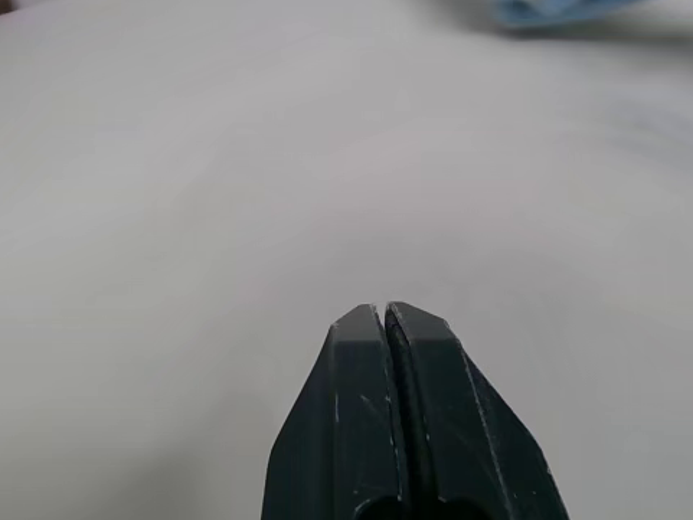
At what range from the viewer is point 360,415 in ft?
0.215

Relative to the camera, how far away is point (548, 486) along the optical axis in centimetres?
6.0

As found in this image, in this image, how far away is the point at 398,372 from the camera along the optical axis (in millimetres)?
74

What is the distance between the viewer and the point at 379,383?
0.070 metres

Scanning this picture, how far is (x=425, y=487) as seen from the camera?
6.0 centimetres

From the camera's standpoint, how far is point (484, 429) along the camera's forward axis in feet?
0.212

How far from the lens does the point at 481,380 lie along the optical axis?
0.235 ft
